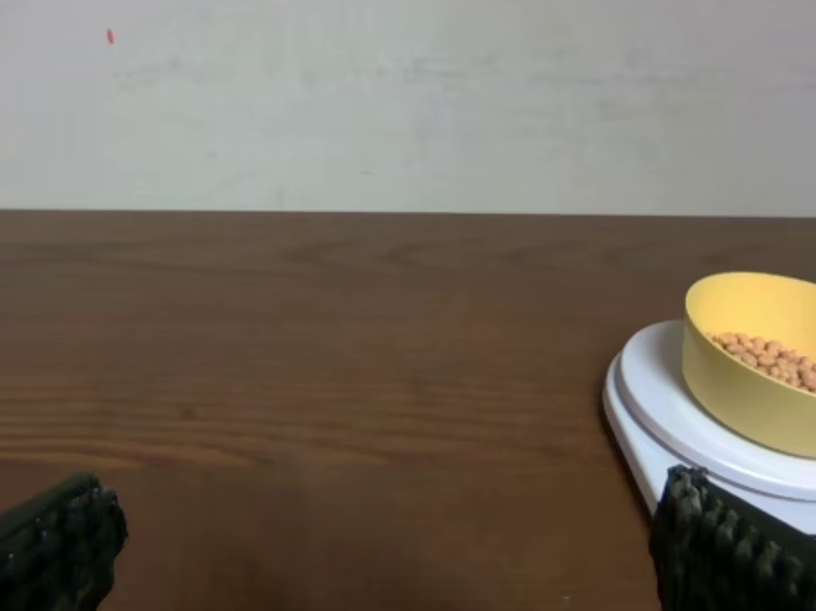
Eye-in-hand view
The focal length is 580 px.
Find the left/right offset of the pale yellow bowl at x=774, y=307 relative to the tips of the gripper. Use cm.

right by 22.7 centimetres

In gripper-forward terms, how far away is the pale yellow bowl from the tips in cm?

approx. 23.6 centimetres

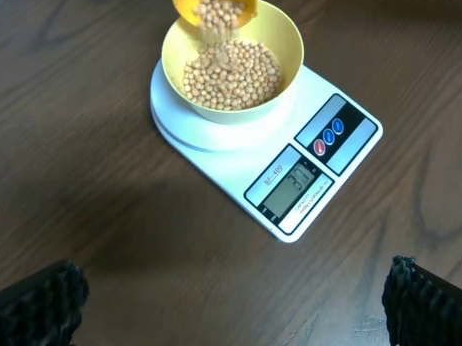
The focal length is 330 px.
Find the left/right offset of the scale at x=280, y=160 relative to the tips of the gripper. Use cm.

right by 4.0 centimetres

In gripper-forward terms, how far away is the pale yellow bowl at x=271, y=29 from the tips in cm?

approx. 25.2 centimetres

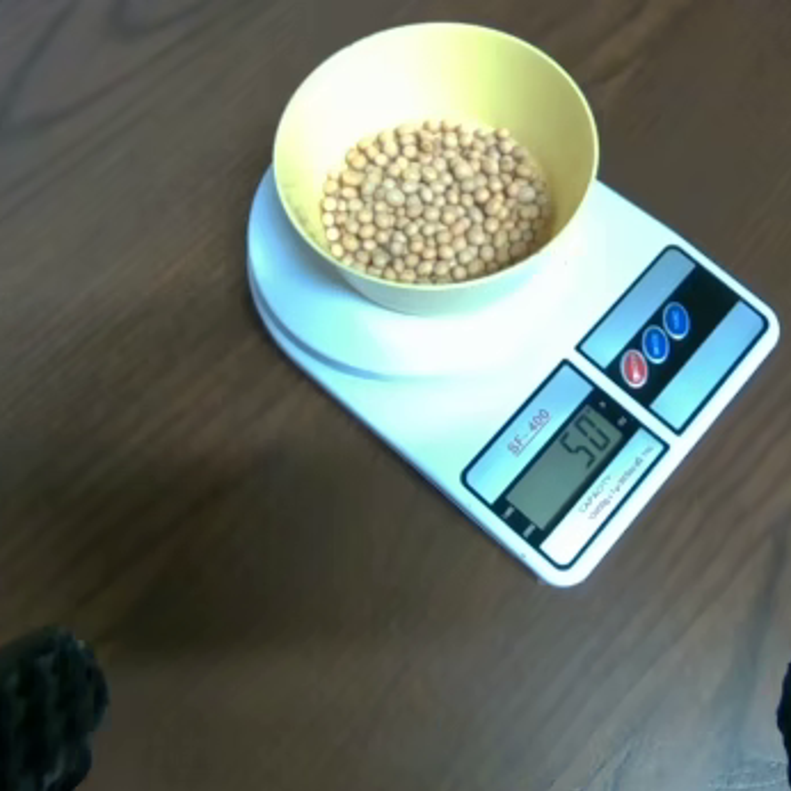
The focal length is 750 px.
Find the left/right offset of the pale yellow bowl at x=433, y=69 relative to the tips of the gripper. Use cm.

left by 0.6 centimetres

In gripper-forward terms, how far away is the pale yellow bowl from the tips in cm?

approx. 26.2 centimetres

